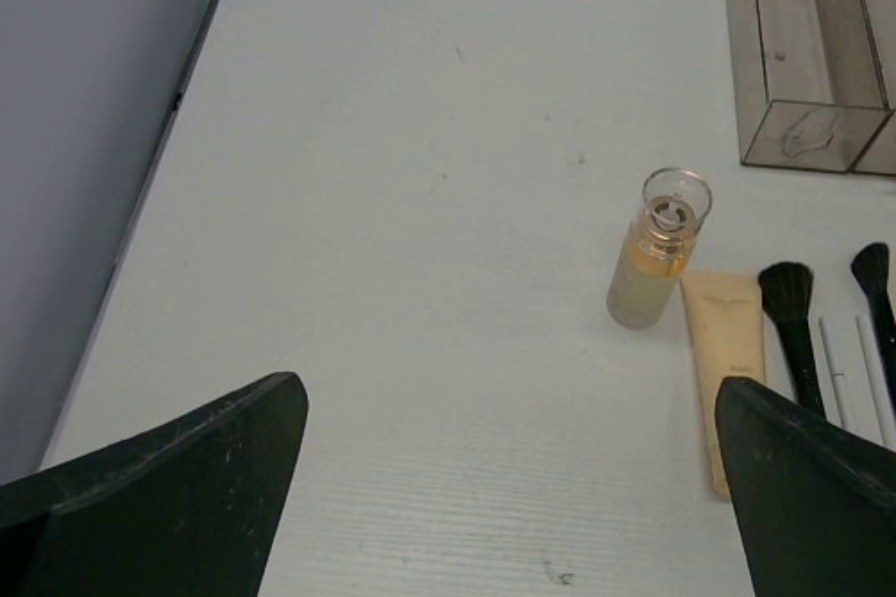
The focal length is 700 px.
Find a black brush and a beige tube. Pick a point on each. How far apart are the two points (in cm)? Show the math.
Black brush: at (787, 283), depth ≈ 43.8 cm
Beige tube: at (725, 301), depth ≈ 43.1 cm
Gap in the image plane ≈ 4.3 cm
Depth gap = 43.8 - 43.1 = 0.7 cm
Total distance = √(gap in the image plane² + depth gap²) = √(4.3² + 0.7²) = 4.4 cm
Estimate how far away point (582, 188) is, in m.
0.48
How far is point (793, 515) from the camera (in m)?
0.11
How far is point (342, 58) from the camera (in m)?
0.52
